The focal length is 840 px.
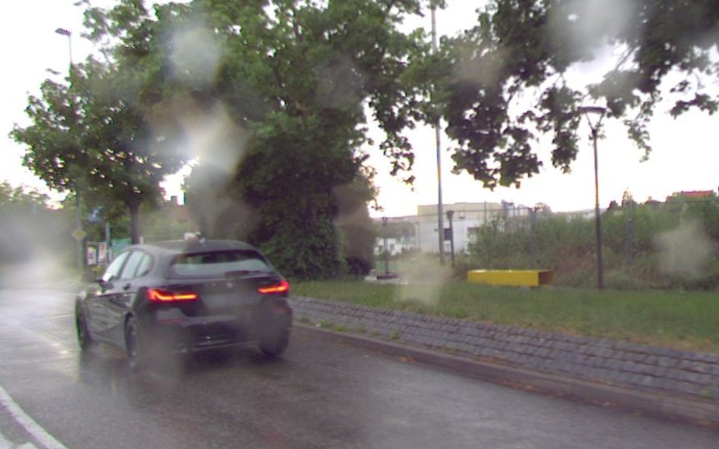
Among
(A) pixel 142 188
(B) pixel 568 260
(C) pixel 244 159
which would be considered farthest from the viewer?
(A) pixel 142 188

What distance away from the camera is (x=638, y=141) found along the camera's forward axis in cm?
1441

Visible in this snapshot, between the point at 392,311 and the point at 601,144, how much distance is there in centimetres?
579

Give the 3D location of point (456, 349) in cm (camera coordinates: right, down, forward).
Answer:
(111, 138, 947)

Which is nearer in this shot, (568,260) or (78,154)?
(568,260)

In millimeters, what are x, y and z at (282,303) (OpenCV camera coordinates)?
(-777, 815, 9149)

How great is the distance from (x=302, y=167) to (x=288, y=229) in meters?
2.68

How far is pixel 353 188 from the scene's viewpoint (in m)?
16.5

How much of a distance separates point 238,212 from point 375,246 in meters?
3.71

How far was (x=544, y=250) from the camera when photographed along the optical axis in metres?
22.5

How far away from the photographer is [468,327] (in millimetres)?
9713

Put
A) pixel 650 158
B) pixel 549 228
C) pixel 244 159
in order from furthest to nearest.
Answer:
1. pixel 549 228
2. pixel 244 159
3. pixel 650 158

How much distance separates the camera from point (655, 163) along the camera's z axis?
1450cm

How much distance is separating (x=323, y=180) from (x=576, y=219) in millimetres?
7798

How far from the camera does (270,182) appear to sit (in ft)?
52.8

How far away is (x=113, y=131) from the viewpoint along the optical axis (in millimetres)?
29193

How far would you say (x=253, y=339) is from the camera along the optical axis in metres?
8.77

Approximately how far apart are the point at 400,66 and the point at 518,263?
8.08m

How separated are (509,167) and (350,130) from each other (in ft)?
16.6

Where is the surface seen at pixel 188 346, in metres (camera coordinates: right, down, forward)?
(-1.64, 1.17, 8.71)

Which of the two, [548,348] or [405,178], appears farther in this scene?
[405,178]

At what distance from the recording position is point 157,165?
31.0 metres

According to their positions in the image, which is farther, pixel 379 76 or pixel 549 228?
pixel 549 228
